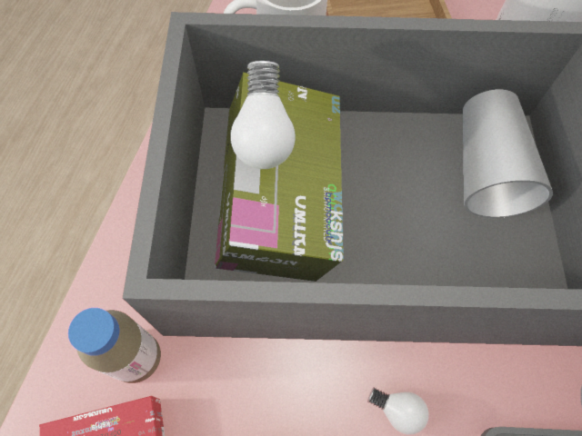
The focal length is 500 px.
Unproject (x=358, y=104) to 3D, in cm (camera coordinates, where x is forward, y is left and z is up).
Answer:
(52.8, -7.2, 12.0)

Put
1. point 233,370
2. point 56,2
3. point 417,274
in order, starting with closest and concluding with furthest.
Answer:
point 233,370 < point 417,274 < point 56,2

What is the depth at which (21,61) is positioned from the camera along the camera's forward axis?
1.568 m

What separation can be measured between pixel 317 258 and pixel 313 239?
0.016 metres

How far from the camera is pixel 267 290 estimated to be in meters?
0.331

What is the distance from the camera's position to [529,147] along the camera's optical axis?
1.442 ft

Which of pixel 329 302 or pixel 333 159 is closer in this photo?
pixel 329 302

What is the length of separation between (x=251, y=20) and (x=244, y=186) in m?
0.151

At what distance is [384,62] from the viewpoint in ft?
1.539

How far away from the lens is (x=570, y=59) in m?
0.460

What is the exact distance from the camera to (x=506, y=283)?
45.7cm

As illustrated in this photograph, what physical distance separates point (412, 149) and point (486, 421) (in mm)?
266

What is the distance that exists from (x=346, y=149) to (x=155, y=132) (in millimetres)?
211

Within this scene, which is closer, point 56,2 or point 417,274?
point 417,274

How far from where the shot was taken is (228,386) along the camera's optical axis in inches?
16.51

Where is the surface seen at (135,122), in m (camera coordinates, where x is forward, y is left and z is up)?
(1.473, 0.461, 0.285)

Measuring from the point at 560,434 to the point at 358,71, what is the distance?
35.9 cm

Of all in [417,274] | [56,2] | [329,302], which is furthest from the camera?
[56,2]

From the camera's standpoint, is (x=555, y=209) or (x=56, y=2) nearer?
(x=555, y=209)

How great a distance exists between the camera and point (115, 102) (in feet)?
4.933

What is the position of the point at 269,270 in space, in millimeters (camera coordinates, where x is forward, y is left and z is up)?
(429, 18, -45)

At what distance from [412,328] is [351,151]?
0.671ft

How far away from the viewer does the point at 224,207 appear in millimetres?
431
